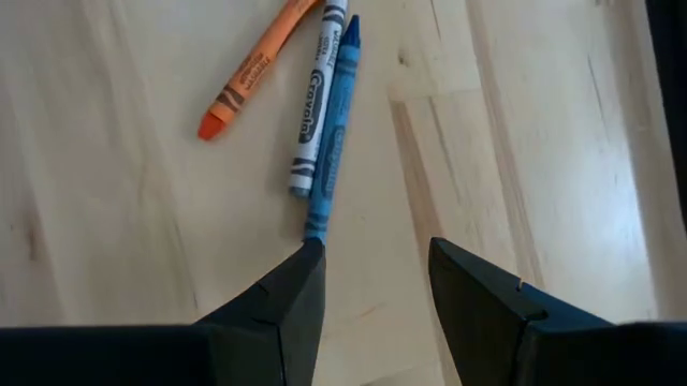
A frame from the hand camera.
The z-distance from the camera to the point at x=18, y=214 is 0.12 m.
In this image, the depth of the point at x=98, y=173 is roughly 0.12 m.
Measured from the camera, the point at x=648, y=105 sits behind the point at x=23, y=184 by 0.05 m.
